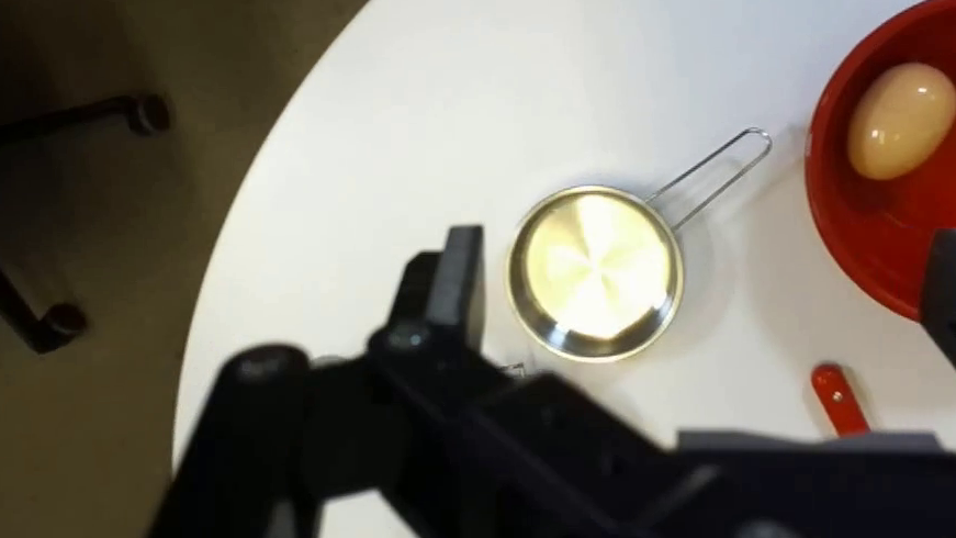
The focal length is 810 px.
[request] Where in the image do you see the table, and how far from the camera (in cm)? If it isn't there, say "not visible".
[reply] [505, 69], 47.9 centimetres
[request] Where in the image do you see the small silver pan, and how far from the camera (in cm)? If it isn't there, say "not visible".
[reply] [598, 271], 47.6 centimetres
